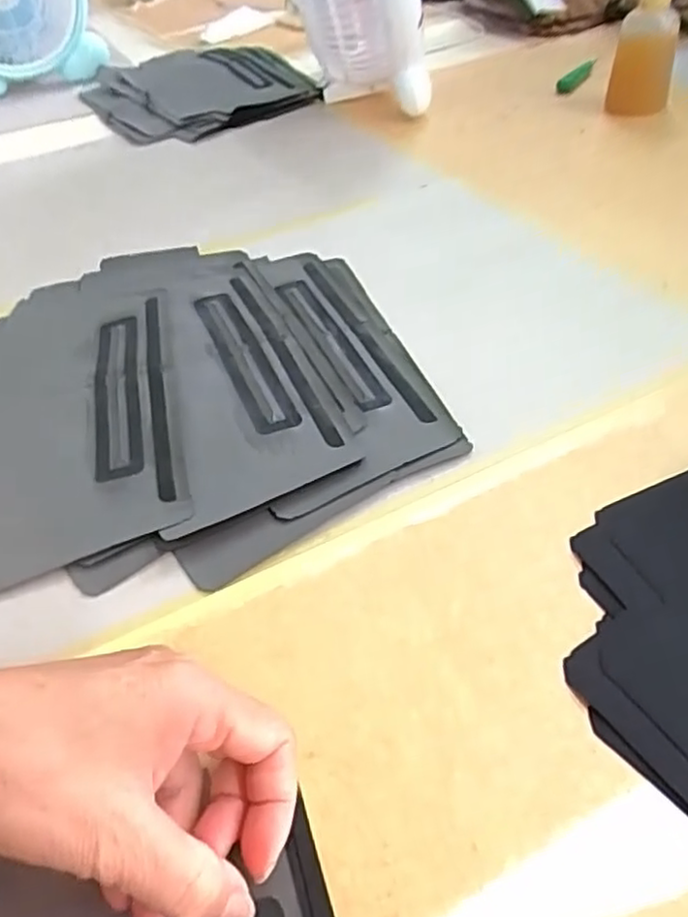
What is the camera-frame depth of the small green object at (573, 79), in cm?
80.0
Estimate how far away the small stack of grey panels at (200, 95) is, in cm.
90.1
